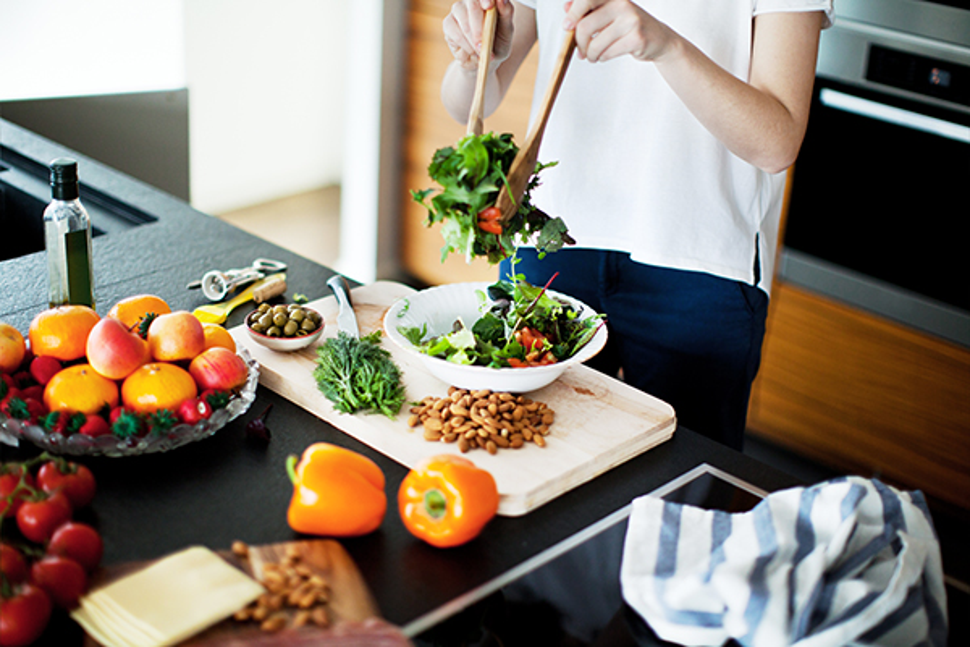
Can you tell whether the olive oil bottle is broader than 0.03 metres?
yes
wondering how long the pile of almond located at [482, 419] is
(in meters) Leave out the unit.
0.18
What's the span of the white salad bowl located at [468, 309] along its longest direction? (in meters) Leave out the unit.
0.28
From the camera, how far is the olive oil bottle? (in meters) Leave out the unit.
1.84
